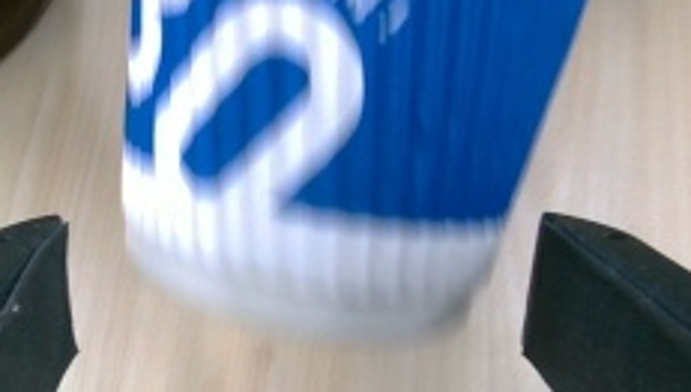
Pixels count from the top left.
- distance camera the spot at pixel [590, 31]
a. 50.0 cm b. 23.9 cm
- b. 23.9 cm
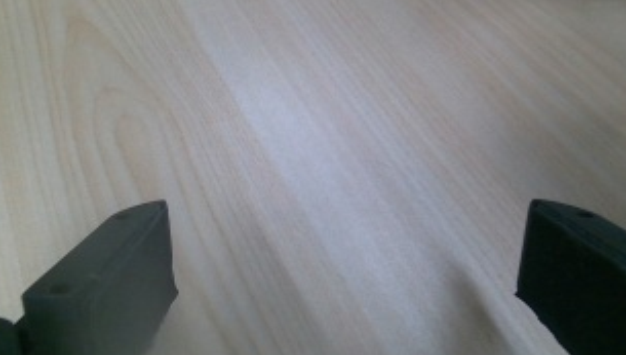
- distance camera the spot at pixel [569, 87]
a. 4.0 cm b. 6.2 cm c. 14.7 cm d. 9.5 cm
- c. 14.7 cm
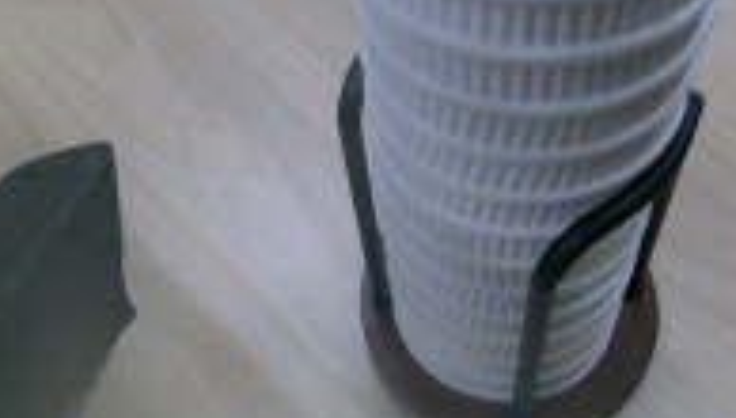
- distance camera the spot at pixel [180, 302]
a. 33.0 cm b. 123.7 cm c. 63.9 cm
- a. 33.0 cm
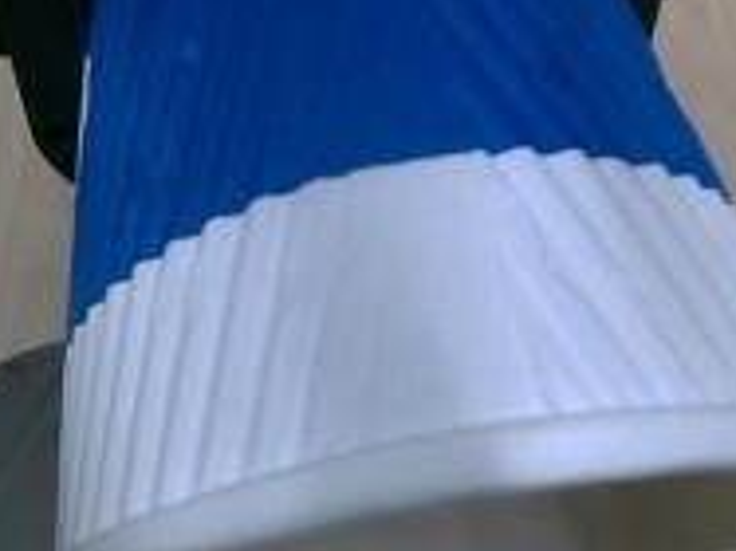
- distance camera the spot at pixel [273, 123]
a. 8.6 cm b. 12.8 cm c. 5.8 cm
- c. 5.8 cm
